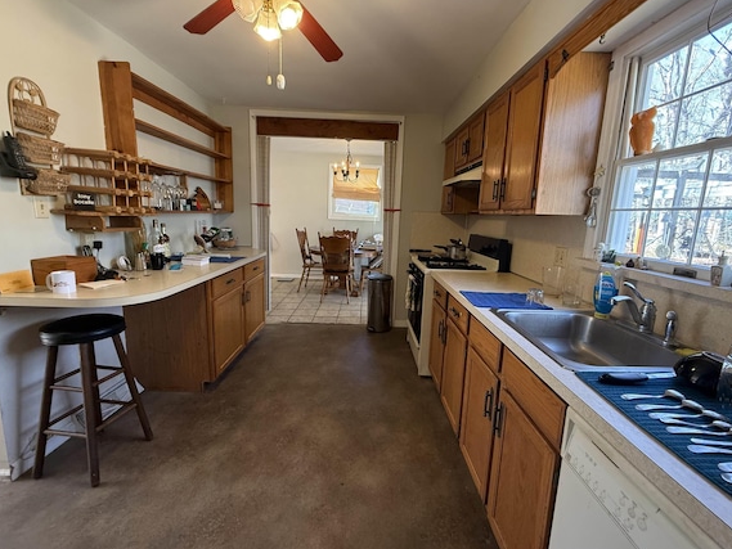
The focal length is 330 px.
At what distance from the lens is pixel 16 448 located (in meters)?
1.70

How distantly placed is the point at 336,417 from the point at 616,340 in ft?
5.49

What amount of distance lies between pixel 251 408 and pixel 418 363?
133 cm

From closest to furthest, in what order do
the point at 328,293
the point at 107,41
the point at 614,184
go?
the point at 614,184, the point at 107,41, the point at 328,293

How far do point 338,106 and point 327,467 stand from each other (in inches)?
131

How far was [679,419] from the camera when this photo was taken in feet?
2.36

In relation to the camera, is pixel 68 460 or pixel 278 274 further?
pixel 278 274

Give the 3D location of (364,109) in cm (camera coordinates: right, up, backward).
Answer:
(-1, 181, -360)

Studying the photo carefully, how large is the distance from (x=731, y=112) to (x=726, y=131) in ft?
0.20

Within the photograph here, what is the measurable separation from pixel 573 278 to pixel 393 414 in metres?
1.43

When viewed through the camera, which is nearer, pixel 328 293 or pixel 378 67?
pixel 378 67

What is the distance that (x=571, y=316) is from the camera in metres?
1.49

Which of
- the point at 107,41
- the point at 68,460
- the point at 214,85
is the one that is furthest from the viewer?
the point at 214,85

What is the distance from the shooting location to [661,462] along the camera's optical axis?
59 cm

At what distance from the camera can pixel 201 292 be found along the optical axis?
2.39 metres

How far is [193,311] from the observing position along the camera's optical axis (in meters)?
2.40

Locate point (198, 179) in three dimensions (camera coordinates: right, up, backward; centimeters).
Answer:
(-168, 96, -338)

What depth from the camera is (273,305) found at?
15.7 feet

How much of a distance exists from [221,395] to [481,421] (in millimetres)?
1869

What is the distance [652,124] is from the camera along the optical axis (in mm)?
1347

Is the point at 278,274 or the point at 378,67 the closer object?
the point at 378,67

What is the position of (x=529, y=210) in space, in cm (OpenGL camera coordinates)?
(88, 35, -173)

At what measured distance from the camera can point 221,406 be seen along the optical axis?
234cm
